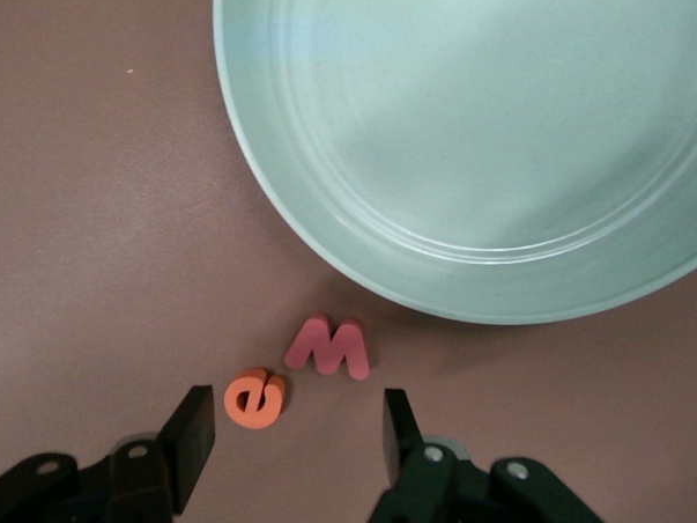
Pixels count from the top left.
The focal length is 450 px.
Lining up the fingers on the green plate seen at (x=305, y=223) means moving them zero inches right and three inches up.
